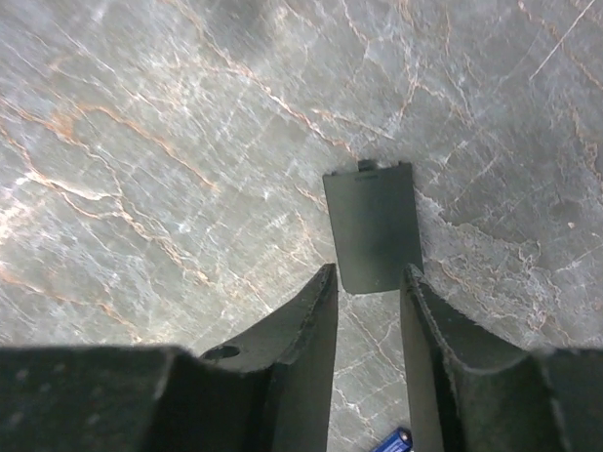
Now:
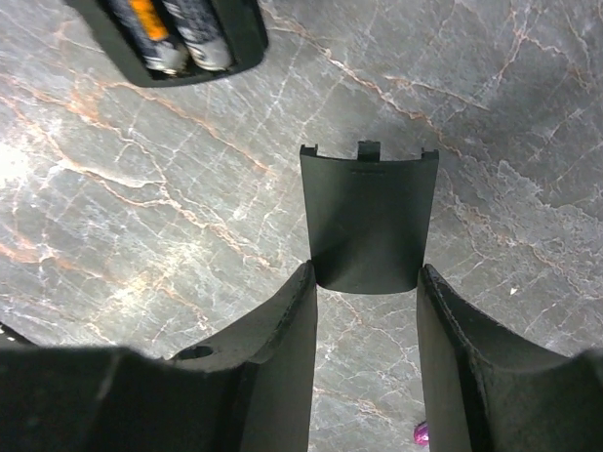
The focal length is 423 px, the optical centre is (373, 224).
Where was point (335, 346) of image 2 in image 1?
hidden
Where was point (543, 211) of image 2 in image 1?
[447, 229]
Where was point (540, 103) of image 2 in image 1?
[433, 136]
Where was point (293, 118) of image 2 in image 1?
[238, 142]
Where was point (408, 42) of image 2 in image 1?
[330, 85]
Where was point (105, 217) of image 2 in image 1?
[59, 228]
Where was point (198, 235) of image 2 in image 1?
[144, 248]
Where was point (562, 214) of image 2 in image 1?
[462, 232]
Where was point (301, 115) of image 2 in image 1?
[244, 139]
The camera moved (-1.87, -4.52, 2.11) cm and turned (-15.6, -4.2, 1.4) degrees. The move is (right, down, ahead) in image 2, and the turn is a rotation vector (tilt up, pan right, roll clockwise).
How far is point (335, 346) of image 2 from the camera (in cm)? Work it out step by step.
In image 1: hidden, so can't triangulate
Depth by eye ≈ 20.8 cm
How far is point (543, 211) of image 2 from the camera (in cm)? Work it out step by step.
In image 1: (447, 229)
Lens distortion: small
With the camera's turn undone = (447, 229) rotated by (15.6, 4.2, -1.4) degrees = (482, 108)
Parallax in y = 108 - 211 = -103 px
Pixels from centre = 108 - 224 = -116 px
Depth = (focal length × move down - pixels from centre × move ahead) / parallax = (423 × (-4.52) - (-116) × 2.11) / (-103) = (-1911.96 - (-244.76)) / (-103) = -1667.2 / (-103) = 16.2 cm
